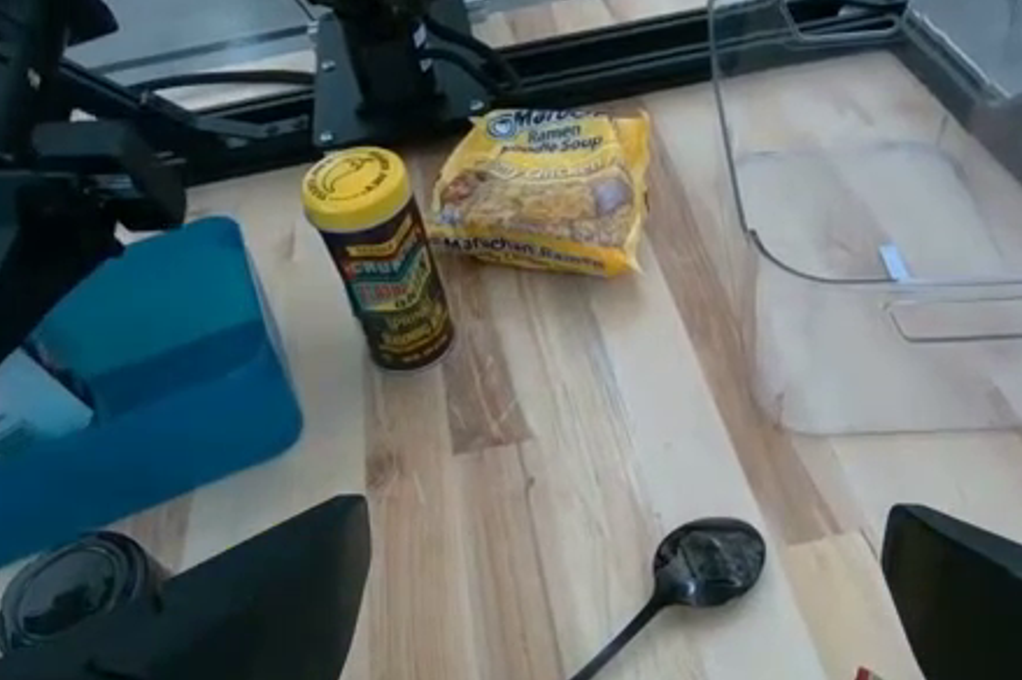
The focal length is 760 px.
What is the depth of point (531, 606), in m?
0.319
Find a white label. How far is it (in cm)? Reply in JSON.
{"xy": [10, 411], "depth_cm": 31.3}
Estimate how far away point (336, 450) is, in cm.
38.3
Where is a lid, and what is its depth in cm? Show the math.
Location: (357, 182)
Opposite edges: (303, 202), (407, 176)
Span in the image = sqrt((407 - 303)^2 + (202 - 176)^2) = 107 px
Physical span ≈ 4.7 cm
Depth = focal length * physical span / span in the image = 760 * 4.7 / 107 = 33.4 cm
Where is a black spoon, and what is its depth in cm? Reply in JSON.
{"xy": [708, 560], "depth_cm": 31.4}
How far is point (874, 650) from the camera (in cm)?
29.2
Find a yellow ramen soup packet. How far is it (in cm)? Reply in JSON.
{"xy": [538, 199], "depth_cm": 42.4}
